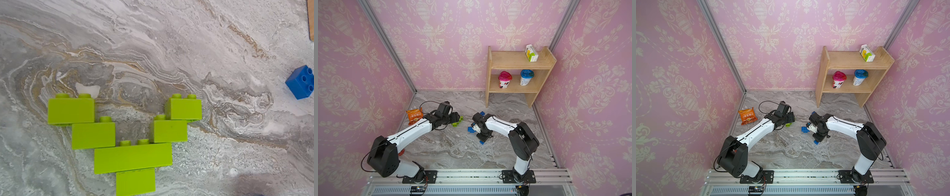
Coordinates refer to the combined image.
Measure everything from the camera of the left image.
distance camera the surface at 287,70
26.5 centimetres
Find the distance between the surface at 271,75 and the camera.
25.8 centimetres
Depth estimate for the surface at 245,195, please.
22.4 centimetres
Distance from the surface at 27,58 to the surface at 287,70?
30.4 centimetres
